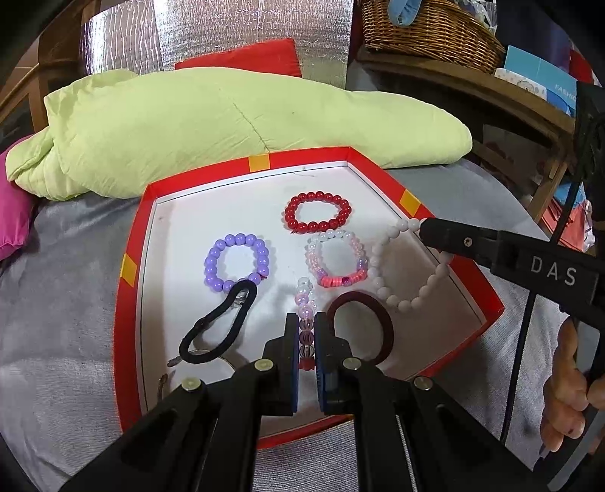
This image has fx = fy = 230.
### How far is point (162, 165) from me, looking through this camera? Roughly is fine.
0.23 m

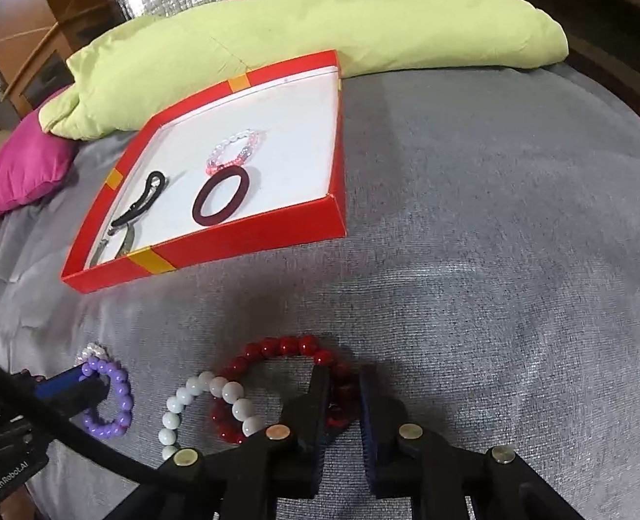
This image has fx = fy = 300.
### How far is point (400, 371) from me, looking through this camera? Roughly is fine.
0.12 m

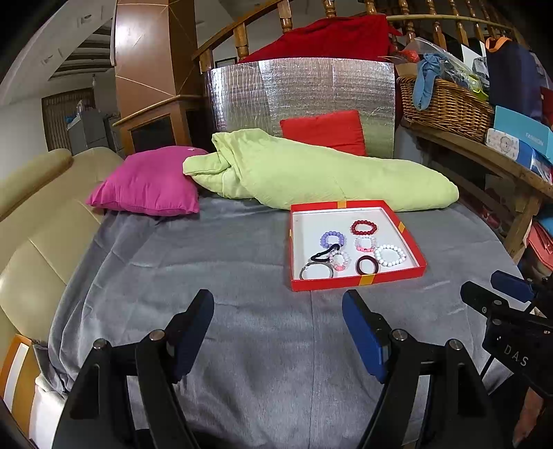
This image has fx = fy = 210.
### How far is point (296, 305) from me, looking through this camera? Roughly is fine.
0.34 m

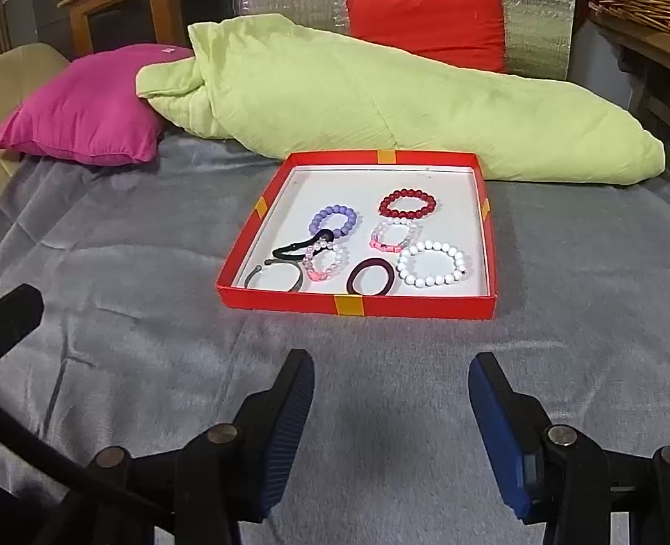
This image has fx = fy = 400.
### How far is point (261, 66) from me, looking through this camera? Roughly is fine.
0.54 m

